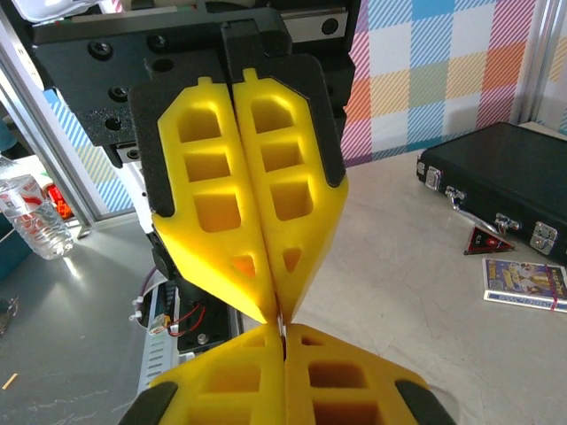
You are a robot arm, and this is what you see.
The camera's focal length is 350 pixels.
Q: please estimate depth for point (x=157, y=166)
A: 8.6 cm.
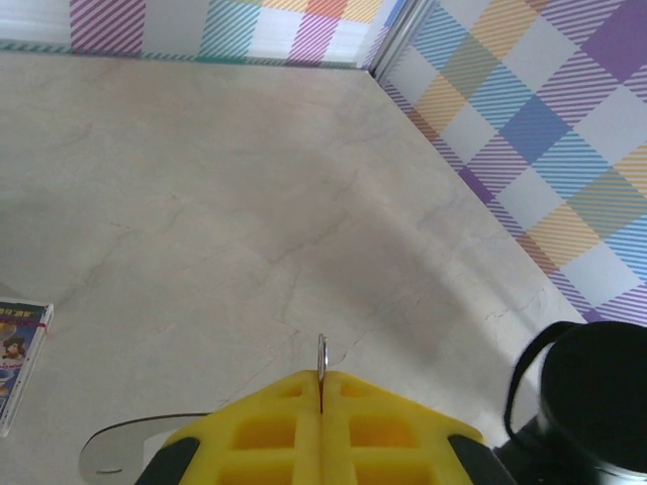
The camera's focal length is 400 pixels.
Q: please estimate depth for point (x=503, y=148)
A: 74.9 cm.
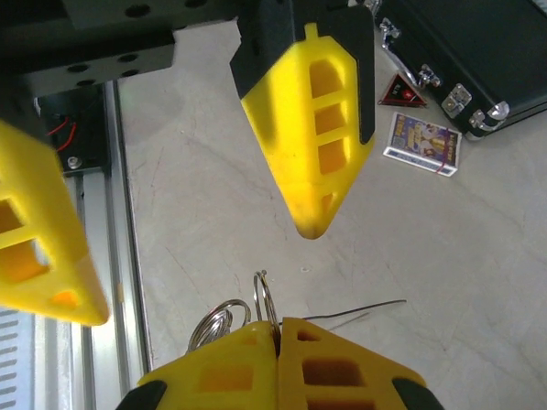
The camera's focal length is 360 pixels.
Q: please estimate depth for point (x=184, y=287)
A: 35.5 cm.
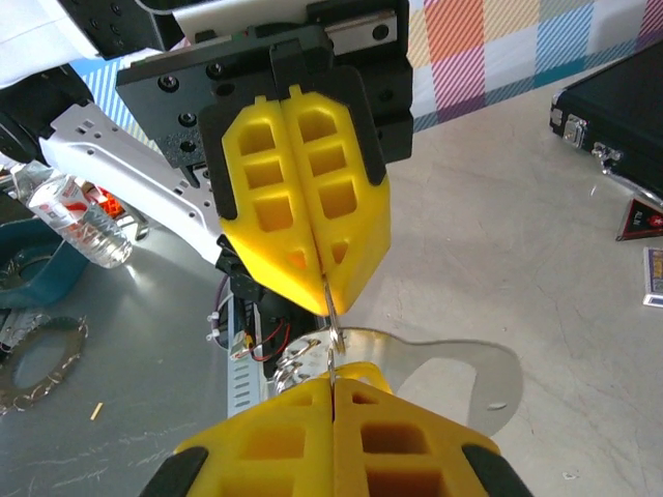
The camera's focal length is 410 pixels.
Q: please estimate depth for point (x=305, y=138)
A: 12.3 cm.
